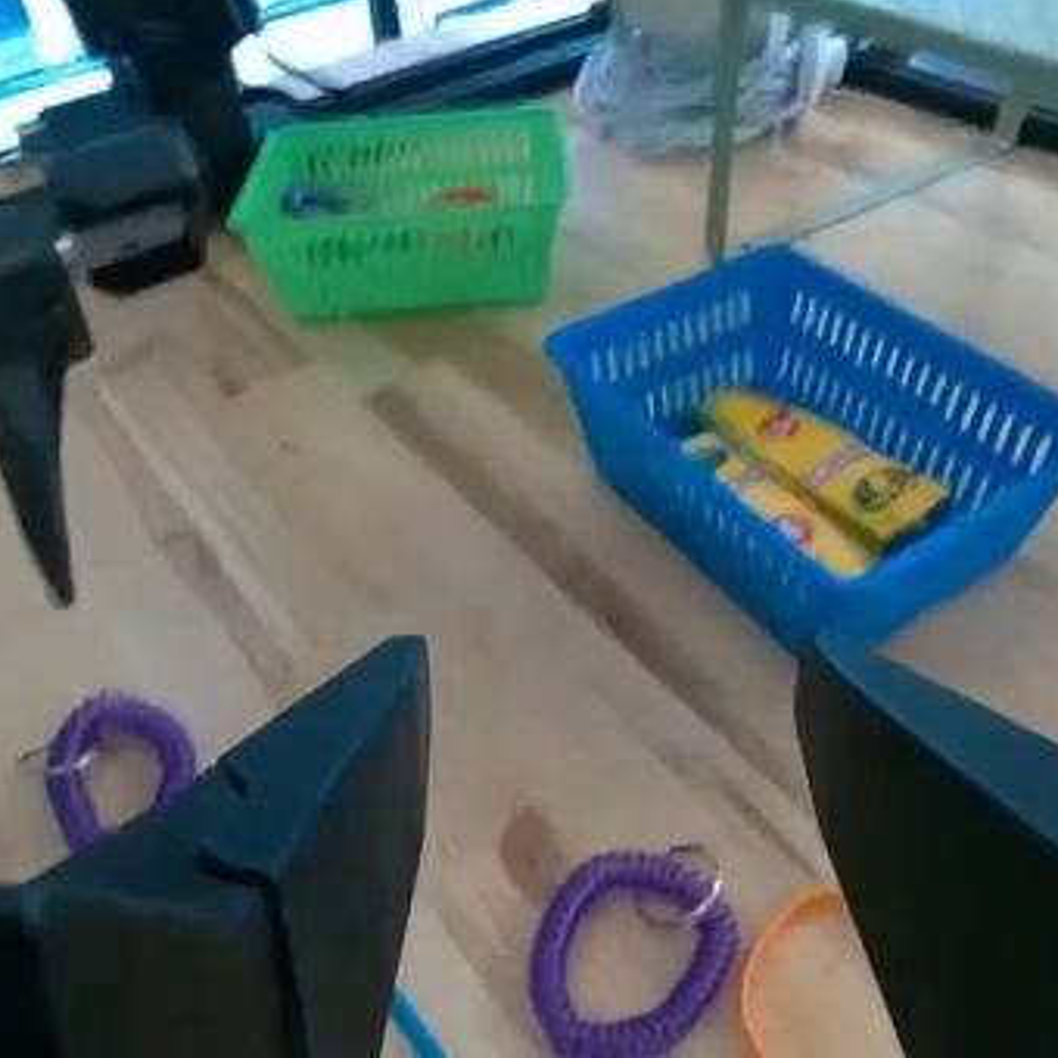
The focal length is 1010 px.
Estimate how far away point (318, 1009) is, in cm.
6.7
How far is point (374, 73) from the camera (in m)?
0.688
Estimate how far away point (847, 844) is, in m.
0.092
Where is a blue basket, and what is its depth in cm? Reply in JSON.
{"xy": [760, 325], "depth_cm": 40.3}
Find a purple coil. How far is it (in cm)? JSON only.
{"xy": [636, 872], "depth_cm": 25.9}
